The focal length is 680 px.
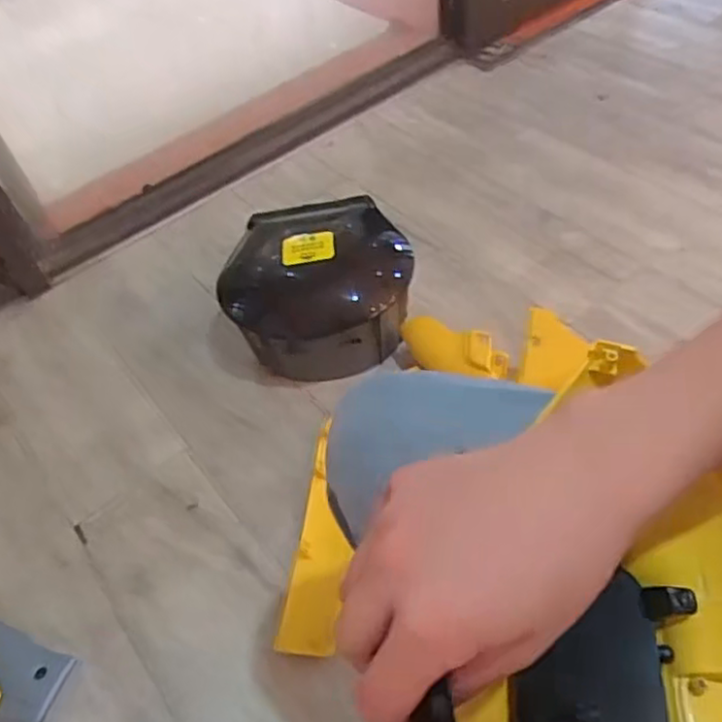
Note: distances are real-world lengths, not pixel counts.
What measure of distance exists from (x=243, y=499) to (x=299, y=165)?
0.746m

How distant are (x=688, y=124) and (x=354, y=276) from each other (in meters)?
0.842

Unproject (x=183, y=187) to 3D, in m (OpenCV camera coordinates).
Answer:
(-0.371, -0.363, 1.433)

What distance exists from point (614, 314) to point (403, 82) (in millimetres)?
780

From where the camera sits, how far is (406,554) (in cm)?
24.8

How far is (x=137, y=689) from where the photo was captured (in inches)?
32.41

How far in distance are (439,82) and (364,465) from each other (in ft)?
4.476

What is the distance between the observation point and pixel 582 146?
1.379m

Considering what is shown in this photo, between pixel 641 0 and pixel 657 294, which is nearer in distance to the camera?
pixel 657 294

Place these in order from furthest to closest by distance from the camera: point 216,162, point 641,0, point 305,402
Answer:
point 641,0 → point 216,162 → point 305,402

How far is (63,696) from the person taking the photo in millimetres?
821

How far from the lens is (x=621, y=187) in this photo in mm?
1308

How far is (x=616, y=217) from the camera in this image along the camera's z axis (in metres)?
1.263

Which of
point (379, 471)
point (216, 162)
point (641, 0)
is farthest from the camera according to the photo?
point (641, 0)

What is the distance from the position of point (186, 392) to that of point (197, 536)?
243 millimetres

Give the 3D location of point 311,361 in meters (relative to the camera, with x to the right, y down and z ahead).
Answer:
(-0.075, 0.001, 1.034)

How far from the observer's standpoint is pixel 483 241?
1.271 meters

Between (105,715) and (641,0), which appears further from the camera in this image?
(641,0)

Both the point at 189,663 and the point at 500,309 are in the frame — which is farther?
the point at 500,309

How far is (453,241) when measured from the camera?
1.273m

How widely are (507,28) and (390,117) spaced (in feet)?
1.352

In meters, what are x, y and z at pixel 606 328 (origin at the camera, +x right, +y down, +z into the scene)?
(0.402, -0.053, 1.123)

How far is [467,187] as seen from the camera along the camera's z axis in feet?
4.538
